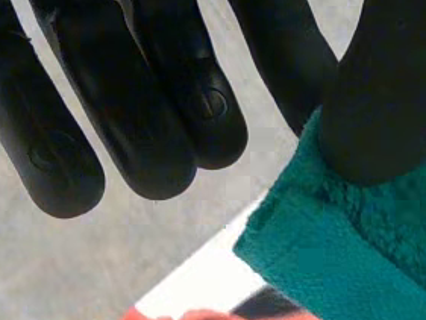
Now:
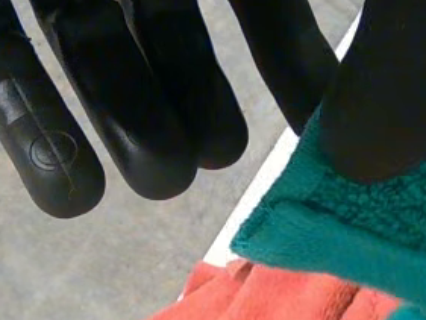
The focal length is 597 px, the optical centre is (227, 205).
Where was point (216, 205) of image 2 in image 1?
[162, 261]
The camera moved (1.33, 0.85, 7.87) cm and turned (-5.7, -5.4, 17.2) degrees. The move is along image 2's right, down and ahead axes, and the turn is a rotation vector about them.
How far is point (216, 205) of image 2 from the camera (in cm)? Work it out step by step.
Same point in image 1: (162, 261)
Lens distortion: small
Without the rotation = (162, 261) rotated by (5.7, 5.4, -17.2) degrees = (228, 210)
Disparity in x = 228 − 216 = 12 px
Pixels from centre = 228 − 227 = 1 px
Depth = (focal length × move right − pixels from centre × move ahead) / disparity = (597 × 1.33 − 1 × 7.87) / 12 = (794.01 − 7.87) / 12 = 786.14 / 12 = 65.5 cm
